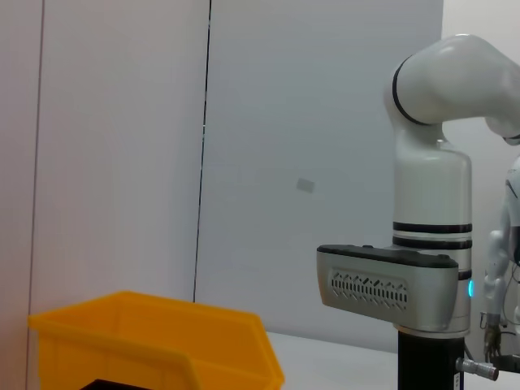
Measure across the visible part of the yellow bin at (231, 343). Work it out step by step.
True size ≈ 22.3 cm
Edges: (39, 340), (268, 340)
Apparent size = 268 - 39 = 229 px
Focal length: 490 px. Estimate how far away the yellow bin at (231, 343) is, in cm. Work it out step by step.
Distance from the camera = focal length × true size / apparent size = 490 × 22.3 / 229 = 47.7 cm
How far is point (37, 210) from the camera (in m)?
0.536
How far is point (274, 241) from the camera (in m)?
0.866
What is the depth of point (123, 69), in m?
0.661
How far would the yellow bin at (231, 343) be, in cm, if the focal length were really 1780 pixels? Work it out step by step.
Distance from the camera = focal length × true size / apparent size = 1780 × 22.3 / 229 = 173.3 cm
